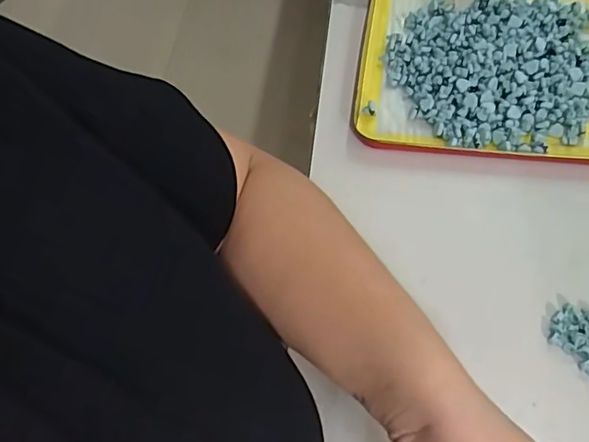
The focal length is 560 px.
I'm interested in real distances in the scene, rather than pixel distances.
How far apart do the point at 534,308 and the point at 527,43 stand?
0.818ft

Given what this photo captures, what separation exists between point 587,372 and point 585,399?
17mm

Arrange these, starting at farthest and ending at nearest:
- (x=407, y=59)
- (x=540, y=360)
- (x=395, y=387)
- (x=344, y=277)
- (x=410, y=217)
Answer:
1. (x=407, y=59)
2. (x=410, y=217)
3. (x=540, y=360)
4. (x=344, y=277)
5. (x=395, y=387)

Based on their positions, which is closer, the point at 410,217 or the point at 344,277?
the point at 344,277

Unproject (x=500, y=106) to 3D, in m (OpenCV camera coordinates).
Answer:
(0.170, -0.094, 0.448)

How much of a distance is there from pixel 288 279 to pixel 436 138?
203 millimetres

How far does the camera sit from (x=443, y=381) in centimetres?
24.9

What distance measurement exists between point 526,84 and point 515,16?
8.2cm

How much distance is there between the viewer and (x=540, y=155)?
1.407 feet

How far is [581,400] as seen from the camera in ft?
1.09

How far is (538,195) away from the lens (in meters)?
0.41

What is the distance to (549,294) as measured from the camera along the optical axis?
36.6cm

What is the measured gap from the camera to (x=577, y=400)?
33.1 centimetres

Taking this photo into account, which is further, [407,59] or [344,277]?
[407,59]

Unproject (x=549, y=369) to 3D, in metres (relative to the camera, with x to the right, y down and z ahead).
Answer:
(0.164, 0.095, 0.344)

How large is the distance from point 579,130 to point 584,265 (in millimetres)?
126

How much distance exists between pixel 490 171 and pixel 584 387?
17.6 centimetres

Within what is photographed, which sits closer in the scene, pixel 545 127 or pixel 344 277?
pixel 344 277

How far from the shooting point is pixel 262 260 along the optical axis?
1.057 ft

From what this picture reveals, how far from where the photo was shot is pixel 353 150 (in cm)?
46.3

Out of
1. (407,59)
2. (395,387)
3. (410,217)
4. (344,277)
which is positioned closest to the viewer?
(395,387)

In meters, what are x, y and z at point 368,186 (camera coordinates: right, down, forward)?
(0.060, -0.027, 0.443)

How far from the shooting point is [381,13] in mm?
541
